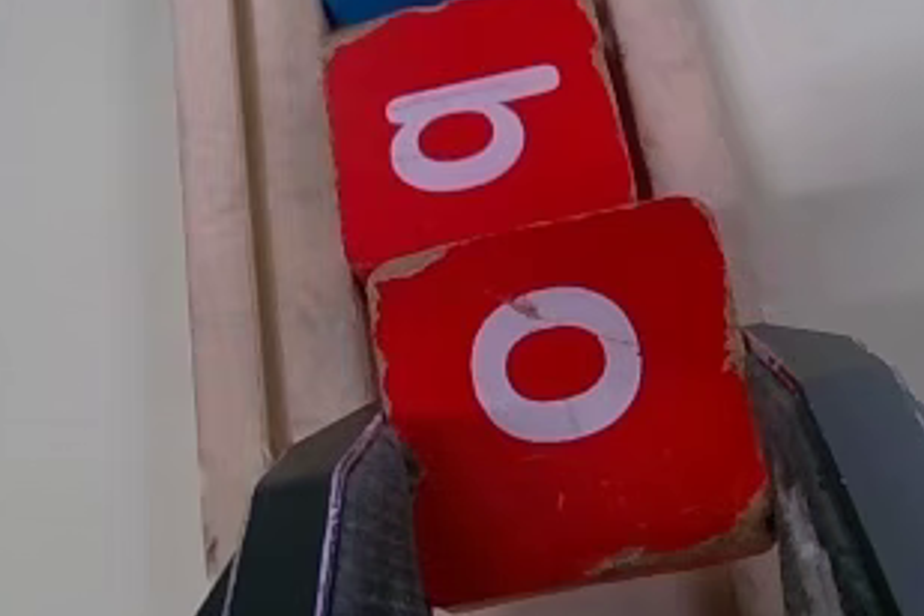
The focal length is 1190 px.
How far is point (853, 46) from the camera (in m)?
0.131
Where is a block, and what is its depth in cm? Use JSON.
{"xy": [560, 360], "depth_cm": 9.6}
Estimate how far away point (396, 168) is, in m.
0.121
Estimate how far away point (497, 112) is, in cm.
12.1
